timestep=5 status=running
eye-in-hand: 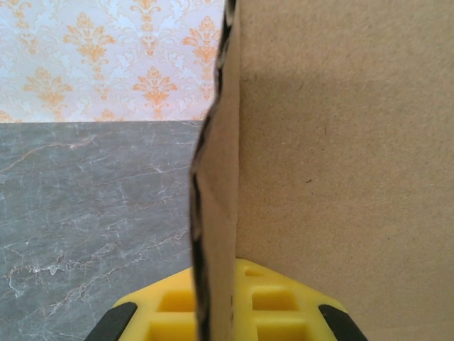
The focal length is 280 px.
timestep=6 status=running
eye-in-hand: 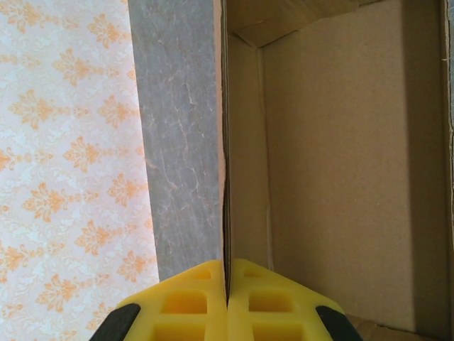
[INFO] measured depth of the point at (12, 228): 397 mm
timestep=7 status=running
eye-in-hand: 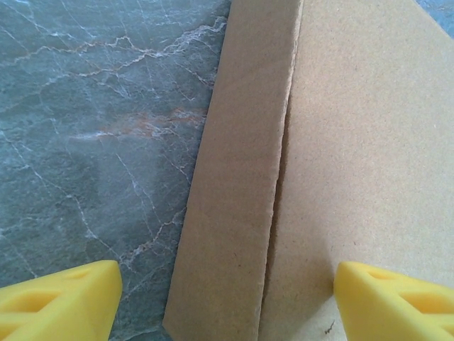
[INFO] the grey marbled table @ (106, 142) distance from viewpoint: 108 mm
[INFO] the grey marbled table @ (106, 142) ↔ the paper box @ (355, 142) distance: 95 mm
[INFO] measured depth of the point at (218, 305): 89 mm
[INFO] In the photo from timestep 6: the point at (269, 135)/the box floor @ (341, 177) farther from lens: the point at (269, 135)
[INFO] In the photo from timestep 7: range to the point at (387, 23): 115 mm
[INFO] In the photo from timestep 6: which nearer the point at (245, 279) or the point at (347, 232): the point at (245, 279)
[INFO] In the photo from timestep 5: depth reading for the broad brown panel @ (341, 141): 92 mm
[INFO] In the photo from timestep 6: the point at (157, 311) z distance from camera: 62 mm
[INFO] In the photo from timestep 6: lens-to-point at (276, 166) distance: 292 mm
